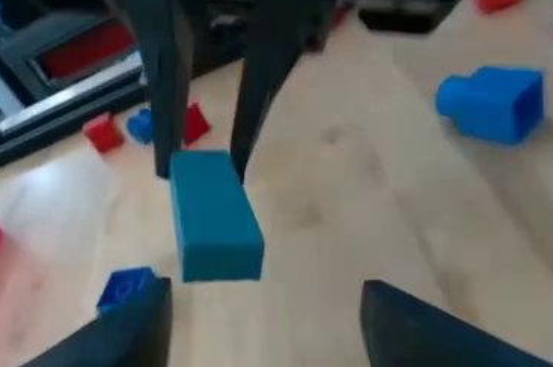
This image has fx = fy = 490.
is the bar more right than the gripper fingers
Answer in JSON.
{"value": false}

How far forward, along the gripper's axis, is the bar from the tips of the jaws, in centimeters? Answer in JSON.
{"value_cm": 5}

